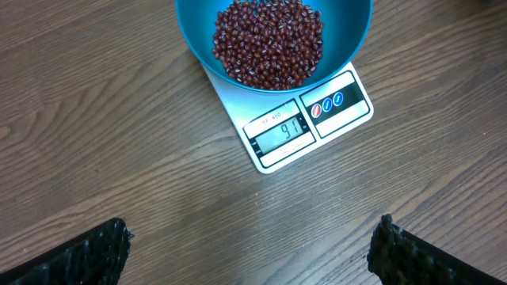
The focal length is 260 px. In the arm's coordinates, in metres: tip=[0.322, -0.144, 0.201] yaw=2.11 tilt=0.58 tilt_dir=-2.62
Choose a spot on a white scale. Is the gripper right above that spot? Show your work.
White scale: pixel (305, 130)
Spot straight below the gripper: (251, 193)
Error right in the picture ~ 0.061 m
Error up in the picture ~ 0.072 m
Picture right, in the arm's axes = (cos(yaw), sin(yaw)) = (cos(2.11), sin(2.11)) = (-0.513, 0.858)
Picture up, in the arm's axes = (-sin(yaw), cos(yaw)) = (-0.858, -0.513)
Move = error right * picture right + error up * picture up = 0.061 * (-0.513, 0.858) + 0.072 * (-0.858, -0.513) = (-0.093, 0.015) m
Target = tip + move = (0.322, -0.144) + (-0.093, 0.015) = (0.229, -0.129) m
Distance to move = sqrt((-0.093)**2 + 0.015**2) = 0.094 m
Lined up (within 0.02 m)? 0.094 >= 0.02, so no
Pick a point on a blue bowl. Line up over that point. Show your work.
Blue bowl: pixel (272, 39)
Spot straight below the gripper: (251, 193)
Error right in the picture ~ 0.020 m
Error up in the picture ~ 0.160 m
Picture right, in the arm's axes = (cos(yaw), sin(yaw)) = (cos(2.11), sin(2.11)) = (-0.513, 0.858)
Picture up, in the arm's axes = (-sin(yaw), cos(yaw)) = (-0.858, -0.513)
Move = error right * picture right + error up * picture up = 0.020 * (-0.513, 0.858) + 0.160 * (-0.858, -0.513) = (-0.148, -0.065) m
Target = tip + move = (0.322, -0.144) + (-0.148, -0.065) = (0.174, -0.209) m
Distance to move = sqrt((-0.148)**2 + (-0.065)**2) = 0.162 m
Lined up before the move (within 0.02 m)? 0.162 >= 0.02, so no
